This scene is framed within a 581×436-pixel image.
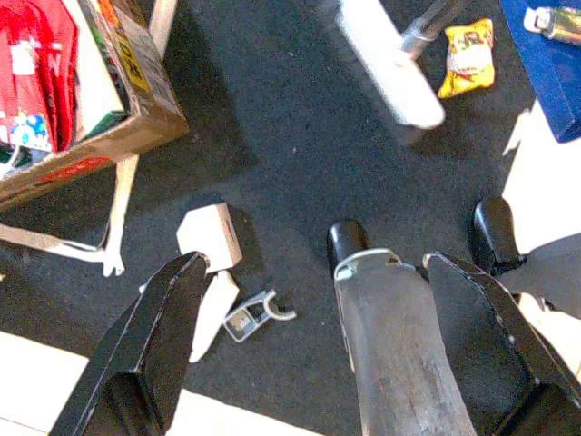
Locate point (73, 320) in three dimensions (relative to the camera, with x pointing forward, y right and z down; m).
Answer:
(0.682, -0.412, 0.197)

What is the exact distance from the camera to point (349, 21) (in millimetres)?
514

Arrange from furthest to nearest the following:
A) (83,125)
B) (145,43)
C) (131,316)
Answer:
(145,43) > (83,125) > (131,316)

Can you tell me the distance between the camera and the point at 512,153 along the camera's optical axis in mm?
613

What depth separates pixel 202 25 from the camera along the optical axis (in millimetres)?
613

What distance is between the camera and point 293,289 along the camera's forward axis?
0.649 meters

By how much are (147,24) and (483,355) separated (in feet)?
2.315

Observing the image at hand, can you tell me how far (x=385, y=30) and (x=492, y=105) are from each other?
245 mm

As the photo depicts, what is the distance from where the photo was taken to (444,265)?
0.102 meters

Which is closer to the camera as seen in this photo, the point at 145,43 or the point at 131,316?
the point at 131,316

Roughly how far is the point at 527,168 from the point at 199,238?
55.7 centimetres

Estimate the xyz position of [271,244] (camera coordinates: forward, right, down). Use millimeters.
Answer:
(642, -38, 52)

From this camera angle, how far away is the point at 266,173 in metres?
0.630

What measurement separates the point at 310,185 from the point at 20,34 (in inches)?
17.90

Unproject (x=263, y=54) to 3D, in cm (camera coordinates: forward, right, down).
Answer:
(61.2, -5.0, -26.6)

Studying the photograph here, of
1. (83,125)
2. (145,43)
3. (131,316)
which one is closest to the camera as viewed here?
(131,316)

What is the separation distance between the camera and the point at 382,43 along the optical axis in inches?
19.22

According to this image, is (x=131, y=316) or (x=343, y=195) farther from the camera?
(x=343, y=195)

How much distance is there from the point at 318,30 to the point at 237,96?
17.1 cm

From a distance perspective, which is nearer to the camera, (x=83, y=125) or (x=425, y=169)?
(x=83, y=125)

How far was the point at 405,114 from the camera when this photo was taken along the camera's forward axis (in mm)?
510

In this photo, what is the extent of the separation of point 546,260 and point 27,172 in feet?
2.181

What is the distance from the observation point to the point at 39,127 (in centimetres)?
51.4
